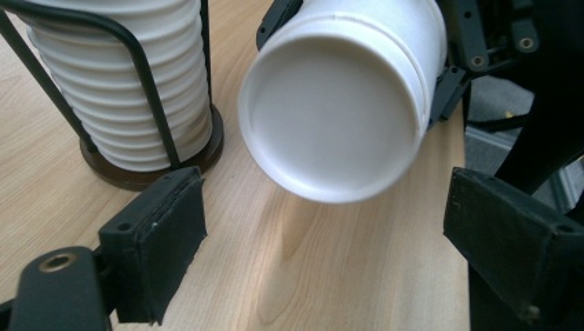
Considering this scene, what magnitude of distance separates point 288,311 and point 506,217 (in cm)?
14.7

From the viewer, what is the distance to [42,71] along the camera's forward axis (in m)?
0.16

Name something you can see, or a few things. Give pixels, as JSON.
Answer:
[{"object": "black wire holder", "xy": [152, 171]}]

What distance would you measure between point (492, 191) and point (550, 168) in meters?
0.48

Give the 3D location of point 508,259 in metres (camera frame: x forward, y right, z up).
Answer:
(0.071, 0.052, -0.023)

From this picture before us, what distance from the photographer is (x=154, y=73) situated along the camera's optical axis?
0.523 ft

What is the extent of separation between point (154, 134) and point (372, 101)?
146mm

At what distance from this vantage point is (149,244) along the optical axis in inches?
2.57

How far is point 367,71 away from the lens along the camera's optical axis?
92 mm

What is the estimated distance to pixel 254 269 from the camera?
0.20 m

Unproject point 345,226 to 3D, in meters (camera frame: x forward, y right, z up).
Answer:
(0.224, 0.039, -0.046)

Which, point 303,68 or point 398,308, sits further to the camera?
point 398,308

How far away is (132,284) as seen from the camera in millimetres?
64

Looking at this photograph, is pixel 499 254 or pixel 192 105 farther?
pixel 192 105

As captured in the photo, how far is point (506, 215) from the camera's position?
0.236ft

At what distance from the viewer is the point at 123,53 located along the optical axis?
14.2 centimetres

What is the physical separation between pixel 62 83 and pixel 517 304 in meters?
0.22

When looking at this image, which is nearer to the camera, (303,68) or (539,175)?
(303,68)
